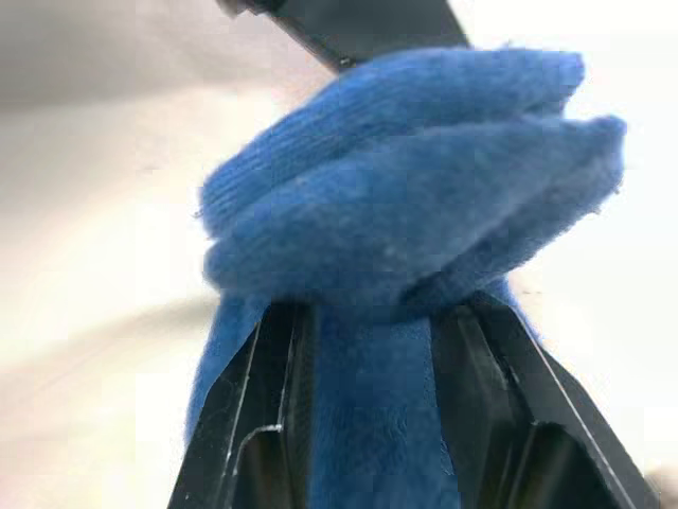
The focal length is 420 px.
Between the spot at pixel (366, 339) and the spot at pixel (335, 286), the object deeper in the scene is the spot at pixel (366, 339).
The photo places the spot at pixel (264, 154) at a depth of 8cm.
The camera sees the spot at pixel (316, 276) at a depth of 7cm.
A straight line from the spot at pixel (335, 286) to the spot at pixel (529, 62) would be 5cm long.
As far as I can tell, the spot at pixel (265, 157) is 8cm from the camera.
